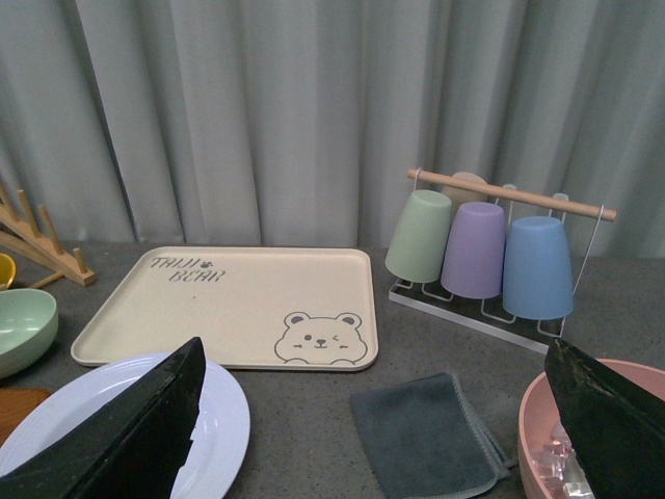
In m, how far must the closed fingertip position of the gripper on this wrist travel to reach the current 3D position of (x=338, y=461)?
0.340

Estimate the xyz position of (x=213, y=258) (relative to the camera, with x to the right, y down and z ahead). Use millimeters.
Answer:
(-209, 6, 723)

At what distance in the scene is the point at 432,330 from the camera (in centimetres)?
56.3

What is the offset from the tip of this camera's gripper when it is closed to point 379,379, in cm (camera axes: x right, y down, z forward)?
(4.7, 12.4, 38.4)

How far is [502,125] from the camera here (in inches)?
26.80

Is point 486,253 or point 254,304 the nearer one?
point 486,253

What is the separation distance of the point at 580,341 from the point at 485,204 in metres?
0.227

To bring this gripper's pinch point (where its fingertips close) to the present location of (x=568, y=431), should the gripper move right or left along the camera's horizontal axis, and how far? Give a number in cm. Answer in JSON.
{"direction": "right", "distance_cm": 4.5}

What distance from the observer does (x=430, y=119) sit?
0.662 m

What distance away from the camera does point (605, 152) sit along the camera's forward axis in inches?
26.65

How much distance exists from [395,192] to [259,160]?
0.239 metres

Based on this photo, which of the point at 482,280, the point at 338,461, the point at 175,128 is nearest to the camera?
the point at 338,461

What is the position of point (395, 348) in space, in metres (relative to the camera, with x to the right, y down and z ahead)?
(0.080, 0.121, 0.530)

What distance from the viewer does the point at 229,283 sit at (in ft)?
2.166

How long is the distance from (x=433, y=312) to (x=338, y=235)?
0.799ft

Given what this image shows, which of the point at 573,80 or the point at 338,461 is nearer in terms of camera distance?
the point at 338,461

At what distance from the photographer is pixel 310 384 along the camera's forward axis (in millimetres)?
478

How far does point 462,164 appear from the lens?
2.273 ft

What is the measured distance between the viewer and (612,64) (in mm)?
624

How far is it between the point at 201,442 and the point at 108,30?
0.562m

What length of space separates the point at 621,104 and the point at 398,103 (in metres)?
0.347

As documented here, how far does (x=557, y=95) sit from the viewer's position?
2.054 feet

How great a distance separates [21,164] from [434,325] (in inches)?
29.20

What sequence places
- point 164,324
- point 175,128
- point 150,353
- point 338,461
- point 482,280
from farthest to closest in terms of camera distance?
point 175,128
point 164,324
point 482,280
point 150,353
point 338,461

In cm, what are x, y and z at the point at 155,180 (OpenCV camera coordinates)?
(-30.4, -12.7, 70.6)

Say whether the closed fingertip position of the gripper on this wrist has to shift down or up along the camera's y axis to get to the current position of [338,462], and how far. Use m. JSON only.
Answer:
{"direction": "down", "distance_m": 0.175}

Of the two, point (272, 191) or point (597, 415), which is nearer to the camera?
point (597, 415)
